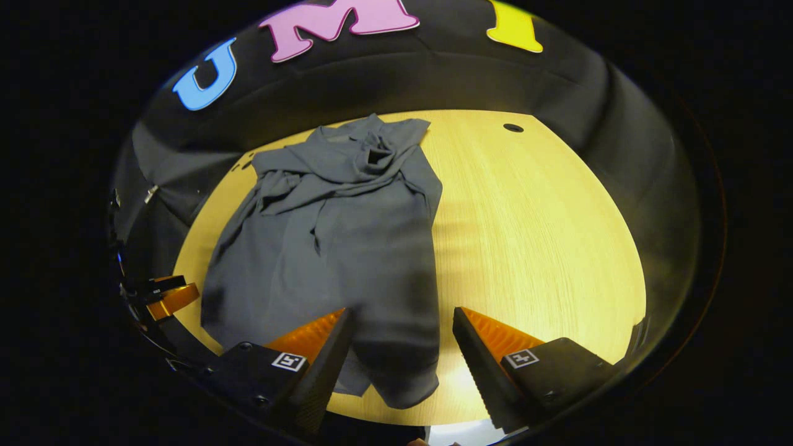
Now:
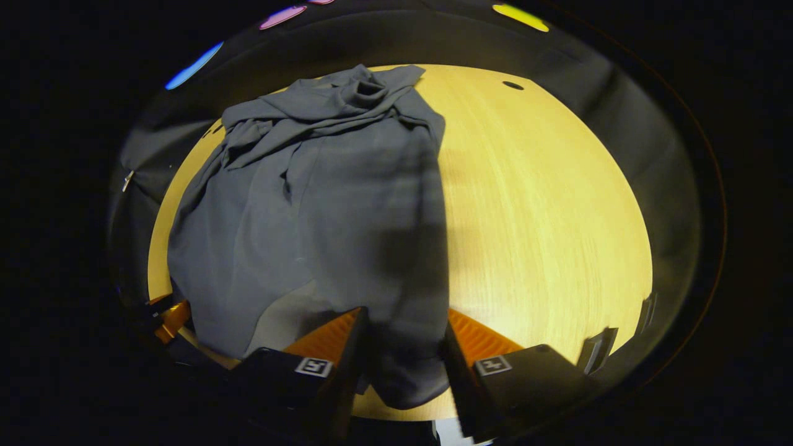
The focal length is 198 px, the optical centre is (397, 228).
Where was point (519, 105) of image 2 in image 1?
[517, 152]
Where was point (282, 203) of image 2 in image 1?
[313, 254]
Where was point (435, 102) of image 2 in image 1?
[437, 160]
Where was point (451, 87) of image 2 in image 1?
[453, 141]
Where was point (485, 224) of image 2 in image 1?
[466, 276]
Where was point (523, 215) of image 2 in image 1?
[501, 266]
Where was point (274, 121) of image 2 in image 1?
[300, 175]
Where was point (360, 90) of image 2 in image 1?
[371, 159]
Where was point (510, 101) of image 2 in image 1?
[508, 148]
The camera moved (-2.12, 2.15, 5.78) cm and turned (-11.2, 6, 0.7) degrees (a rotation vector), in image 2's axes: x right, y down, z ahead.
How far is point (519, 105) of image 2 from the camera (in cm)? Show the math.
In image 1: (517, 152)
Lens distortion: too large to triangulate
Estimated depth ≈ 23.8 cm
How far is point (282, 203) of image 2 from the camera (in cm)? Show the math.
In image 1: (313, 254)
Lens distortion: too large to triangulate
Estimated depth ≈ 17.5 cm
